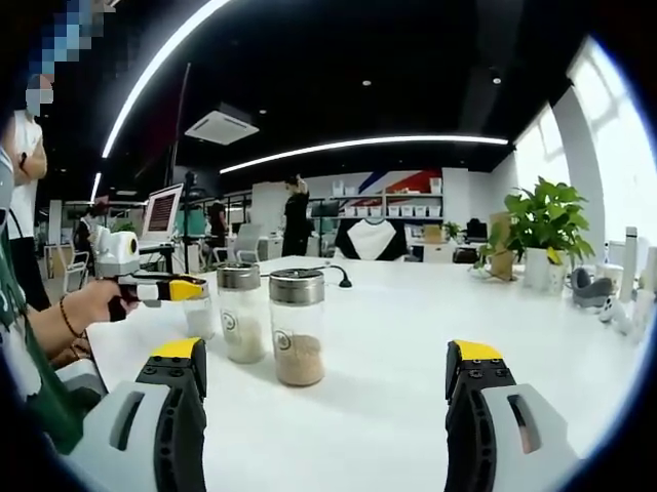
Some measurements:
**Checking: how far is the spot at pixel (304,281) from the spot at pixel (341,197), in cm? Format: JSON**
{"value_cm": 533.8}

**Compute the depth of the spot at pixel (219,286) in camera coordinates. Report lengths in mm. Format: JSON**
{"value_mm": 232}

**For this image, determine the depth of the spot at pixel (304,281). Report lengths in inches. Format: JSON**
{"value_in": 7.5}

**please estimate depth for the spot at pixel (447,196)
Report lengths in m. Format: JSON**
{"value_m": 4.440}

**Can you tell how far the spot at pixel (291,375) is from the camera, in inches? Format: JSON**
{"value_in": 7.7}

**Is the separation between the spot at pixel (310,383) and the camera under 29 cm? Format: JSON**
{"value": true}

